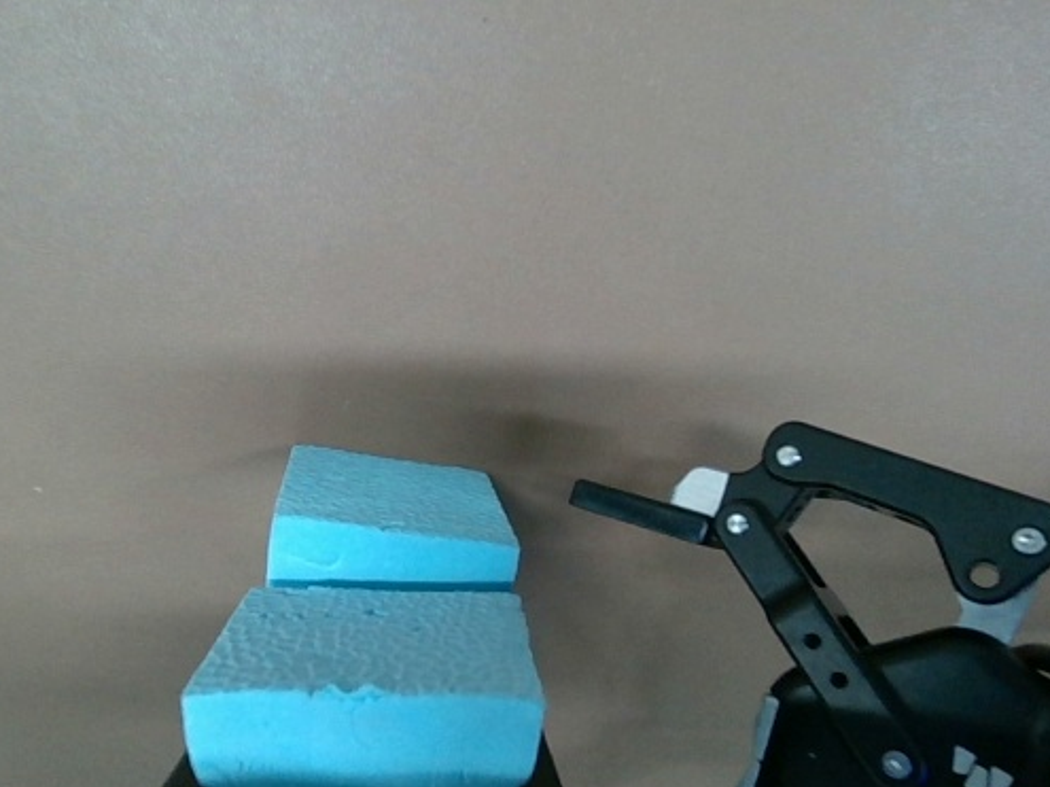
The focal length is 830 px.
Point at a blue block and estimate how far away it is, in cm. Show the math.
Location: (368, 749)
Endpoints: (194, 767), (533, 767)
Apparent span = 533 - 194 = 339 px
Actual span ~ 5.2 cm
Depth = focal length * actual span / apparent span = 830 * 5.2 / 339 = 12.7 cm
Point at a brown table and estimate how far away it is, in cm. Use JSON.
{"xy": [376, 164], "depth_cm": 22.5}
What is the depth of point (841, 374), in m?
0.254
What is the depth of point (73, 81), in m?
0.212
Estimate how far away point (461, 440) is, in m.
0.249
